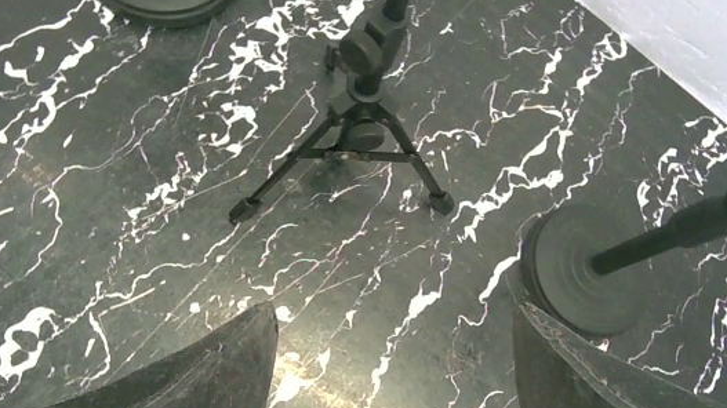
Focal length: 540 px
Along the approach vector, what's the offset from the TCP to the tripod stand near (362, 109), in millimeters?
190

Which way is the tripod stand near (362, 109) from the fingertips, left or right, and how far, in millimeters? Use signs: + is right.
-20

